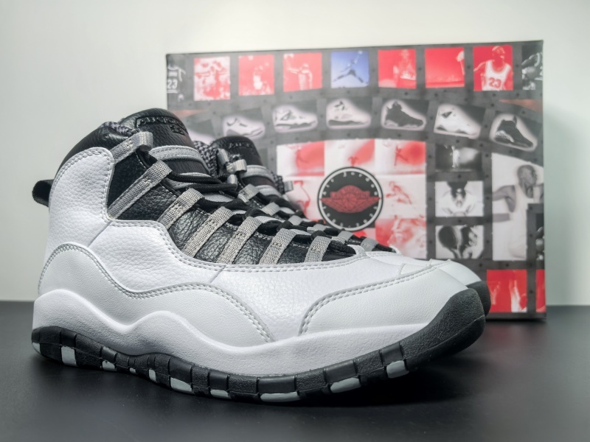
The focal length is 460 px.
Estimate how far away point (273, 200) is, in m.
0.327
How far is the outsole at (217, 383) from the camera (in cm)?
28.9
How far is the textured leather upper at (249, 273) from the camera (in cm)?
29.1
